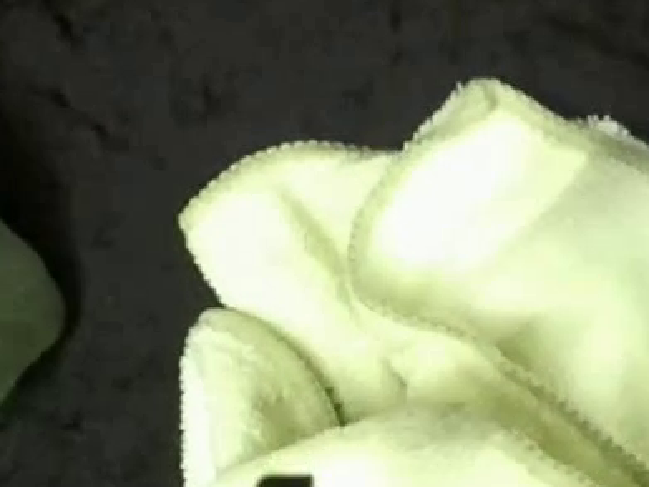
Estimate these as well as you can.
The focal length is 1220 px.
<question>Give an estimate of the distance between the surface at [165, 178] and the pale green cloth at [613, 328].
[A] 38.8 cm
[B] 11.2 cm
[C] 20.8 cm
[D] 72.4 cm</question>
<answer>B</answer>
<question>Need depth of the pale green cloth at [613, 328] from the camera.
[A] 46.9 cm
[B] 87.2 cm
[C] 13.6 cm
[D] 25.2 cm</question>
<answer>D</answer>
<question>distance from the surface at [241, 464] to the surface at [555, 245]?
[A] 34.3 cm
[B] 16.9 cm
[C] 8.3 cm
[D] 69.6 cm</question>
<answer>C</answer>
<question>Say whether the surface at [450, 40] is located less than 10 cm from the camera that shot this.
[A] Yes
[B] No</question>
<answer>B</answer>
